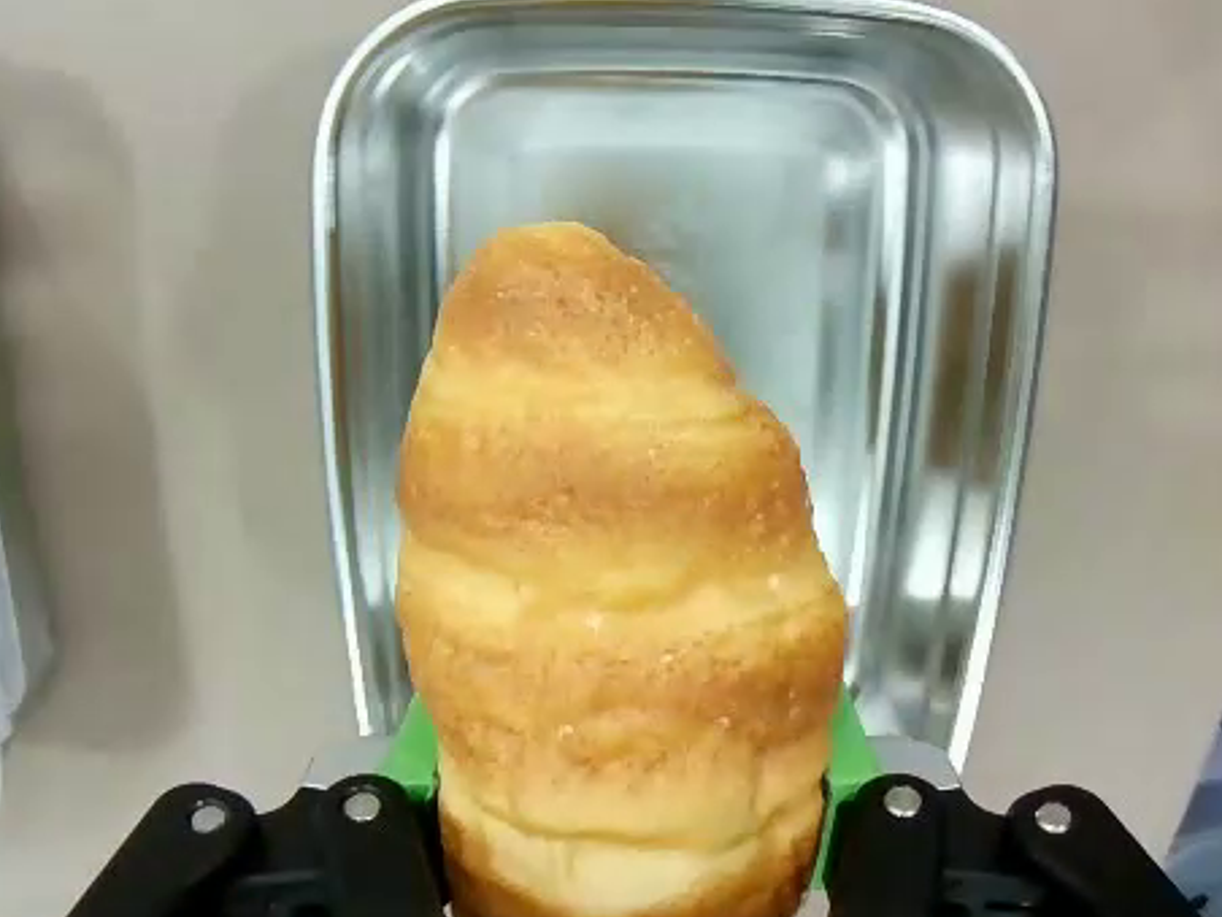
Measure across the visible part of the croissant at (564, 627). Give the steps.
Physical size ≈ 4.8 cm
Opposite edges: (407, 658), (832, 576)
Apparent size = √((832 - 407)² + (658 - 576)²) = 433 px
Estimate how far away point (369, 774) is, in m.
0.106
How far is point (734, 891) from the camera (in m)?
0.096
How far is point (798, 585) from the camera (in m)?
0.103
